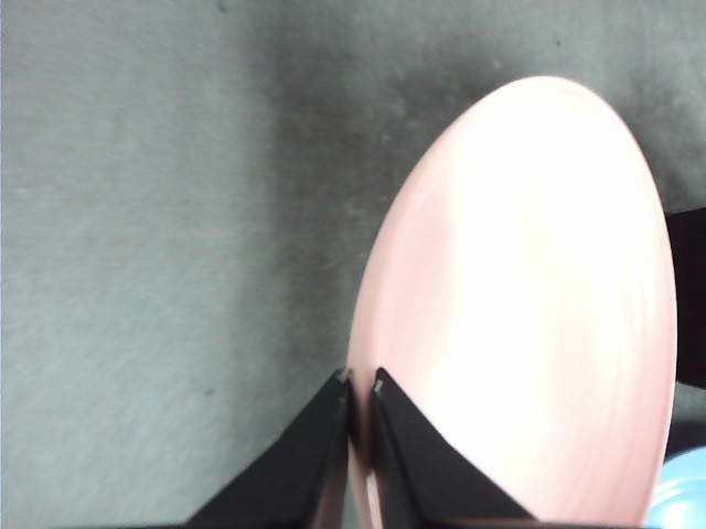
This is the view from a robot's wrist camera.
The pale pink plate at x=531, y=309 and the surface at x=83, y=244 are 0.262 meters apart.
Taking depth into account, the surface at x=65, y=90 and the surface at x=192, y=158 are 0.085 meters apart.
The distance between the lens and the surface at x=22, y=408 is 0.298 meters.
